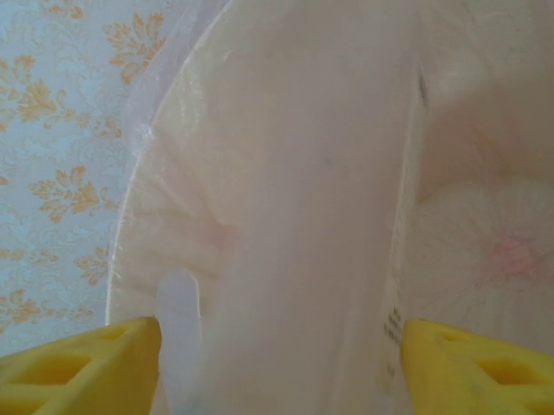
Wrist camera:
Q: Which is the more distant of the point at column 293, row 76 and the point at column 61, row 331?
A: The point at column 61, row 331.
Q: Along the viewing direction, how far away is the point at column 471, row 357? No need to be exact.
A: 7 cm.
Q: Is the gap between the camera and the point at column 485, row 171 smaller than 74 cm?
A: Yes.
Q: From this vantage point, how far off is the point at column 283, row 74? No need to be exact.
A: 20 cm.
